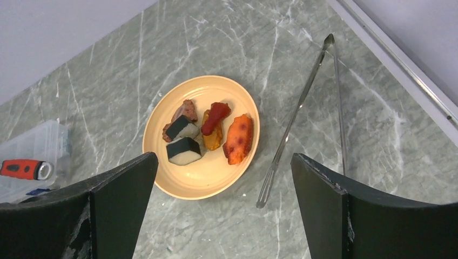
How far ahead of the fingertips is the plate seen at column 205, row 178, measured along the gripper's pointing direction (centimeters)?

Approximately 8.9cm.

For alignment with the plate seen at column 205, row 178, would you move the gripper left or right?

Left.

